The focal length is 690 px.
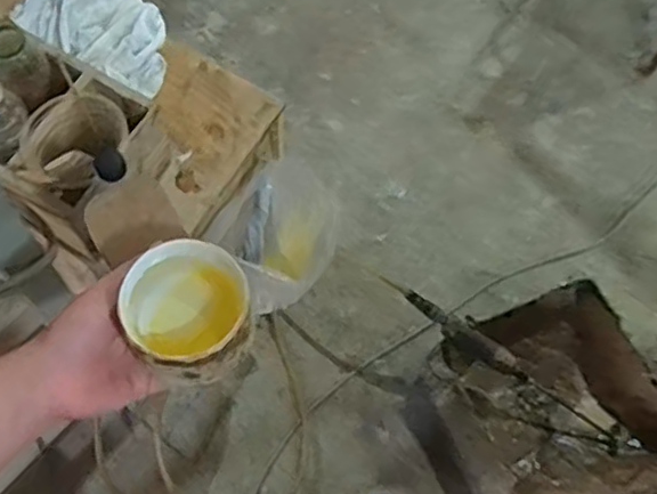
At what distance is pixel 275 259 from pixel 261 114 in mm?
296

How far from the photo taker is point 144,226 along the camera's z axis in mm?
482

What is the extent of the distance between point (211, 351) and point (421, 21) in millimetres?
1553

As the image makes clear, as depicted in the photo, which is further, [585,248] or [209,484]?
[585,248]

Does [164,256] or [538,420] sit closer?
[164,256]

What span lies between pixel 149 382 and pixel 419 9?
1.540m

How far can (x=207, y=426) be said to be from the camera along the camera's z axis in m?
1.312

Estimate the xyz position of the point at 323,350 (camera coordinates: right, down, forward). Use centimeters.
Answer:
(-1.7, 21.0, 143.0)

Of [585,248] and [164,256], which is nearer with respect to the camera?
[164,256]

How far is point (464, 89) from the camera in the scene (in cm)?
171.5

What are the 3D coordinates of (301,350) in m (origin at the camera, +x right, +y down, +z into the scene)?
(-0.061, 0.210, 1.425)

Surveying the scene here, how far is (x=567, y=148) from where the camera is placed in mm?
1656

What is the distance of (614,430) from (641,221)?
0.477 meters

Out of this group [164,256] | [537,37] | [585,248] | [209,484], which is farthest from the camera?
[537,37]

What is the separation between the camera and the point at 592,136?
65.80 inches

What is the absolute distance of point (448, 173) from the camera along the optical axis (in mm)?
1601

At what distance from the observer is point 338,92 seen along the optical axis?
166.9 cm

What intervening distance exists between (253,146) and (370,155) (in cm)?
69.6

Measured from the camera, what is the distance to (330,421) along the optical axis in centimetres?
131.4

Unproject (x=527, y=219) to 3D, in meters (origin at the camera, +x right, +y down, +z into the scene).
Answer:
(0.418, -0.061, 1.576)

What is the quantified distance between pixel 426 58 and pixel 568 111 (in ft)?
1.143

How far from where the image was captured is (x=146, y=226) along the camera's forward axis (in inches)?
18.97

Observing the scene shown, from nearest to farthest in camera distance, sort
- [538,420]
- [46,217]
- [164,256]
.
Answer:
1. [164,256]
2. [46,217]
3. [538,420]
